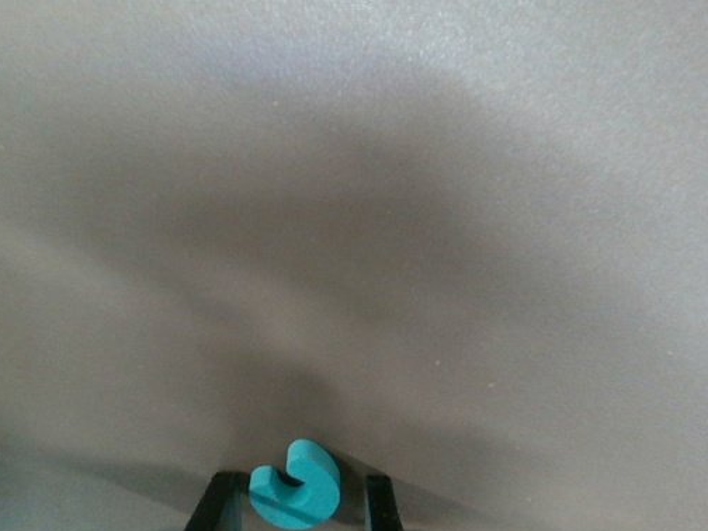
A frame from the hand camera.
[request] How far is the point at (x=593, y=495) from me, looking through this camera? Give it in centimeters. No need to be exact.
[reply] Close to 15 centimeters.
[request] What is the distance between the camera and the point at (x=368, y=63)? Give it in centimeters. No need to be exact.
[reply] The point at (x=368, y=63) sits about 12 centimeters away.
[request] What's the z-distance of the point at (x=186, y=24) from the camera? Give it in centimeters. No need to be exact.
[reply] Roughly 12 centimeters from the viewpoint.
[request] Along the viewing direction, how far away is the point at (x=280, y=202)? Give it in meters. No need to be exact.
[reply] About 0.13 meters.
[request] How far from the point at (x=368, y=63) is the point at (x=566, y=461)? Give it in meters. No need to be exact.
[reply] Just about 0.12 meters.
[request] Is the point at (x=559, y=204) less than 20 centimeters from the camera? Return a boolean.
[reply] true
